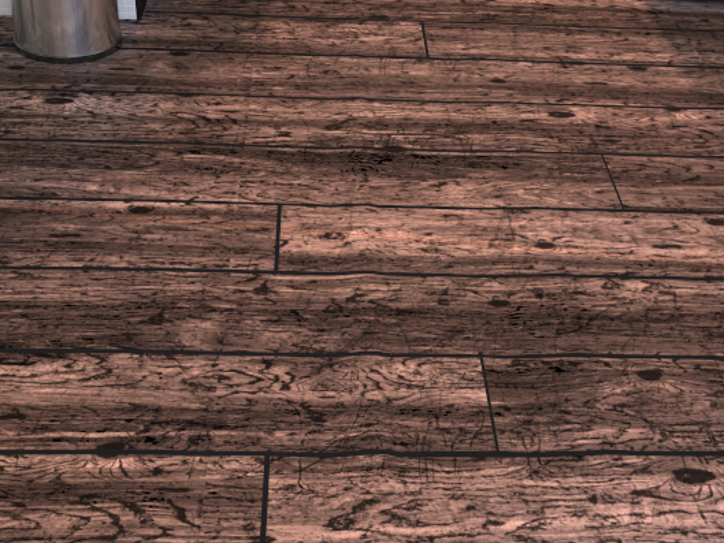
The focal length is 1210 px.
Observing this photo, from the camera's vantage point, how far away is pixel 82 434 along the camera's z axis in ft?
5.29

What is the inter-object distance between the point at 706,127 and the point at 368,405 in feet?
3.63

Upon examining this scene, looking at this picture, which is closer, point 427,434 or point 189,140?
point 427,434

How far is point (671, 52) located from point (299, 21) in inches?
33.5

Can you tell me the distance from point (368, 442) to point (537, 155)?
0.86 m

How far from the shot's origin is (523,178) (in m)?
2.20

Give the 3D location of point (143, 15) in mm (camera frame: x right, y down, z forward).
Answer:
(-495, -580, 2748)

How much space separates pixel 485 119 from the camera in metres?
2.39

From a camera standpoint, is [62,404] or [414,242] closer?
[62,404]

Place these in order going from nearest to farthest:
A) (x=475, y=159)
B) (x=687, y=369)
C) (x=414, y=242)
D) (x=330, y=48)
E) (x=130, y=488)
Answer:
1. (x=130, y=488)
2. (x=687, y=369)
3. (x=414, y=242)
4. (x=475, y=159)
5. (x=330, y=48)

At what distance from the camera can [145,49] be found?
8.51 feet

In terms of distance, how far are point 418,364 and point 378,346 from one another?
0.07m

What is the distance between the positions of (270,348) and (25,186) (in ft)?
2.02

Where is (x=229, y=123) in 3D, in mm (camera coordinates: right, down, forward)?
(-254, -284, 2332)

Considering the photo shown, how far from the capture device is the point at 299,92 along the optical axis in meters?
2.46

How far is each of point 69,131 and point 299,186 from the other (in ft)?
1.53

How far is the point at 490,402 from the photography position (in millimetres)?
1691

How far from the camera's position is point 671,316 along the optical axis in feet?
6.14

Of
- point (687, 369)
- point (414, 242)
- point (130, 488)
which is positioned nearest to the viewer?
point (130, 488)

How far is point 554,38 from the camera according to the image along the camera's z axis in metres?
2.74

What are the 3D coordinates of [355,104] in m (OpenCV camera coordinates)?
(-0.01, -0.33, 2.42)

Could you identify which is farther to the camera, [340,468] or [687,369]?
[687,369]

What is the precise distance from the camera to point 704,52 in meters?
2.72
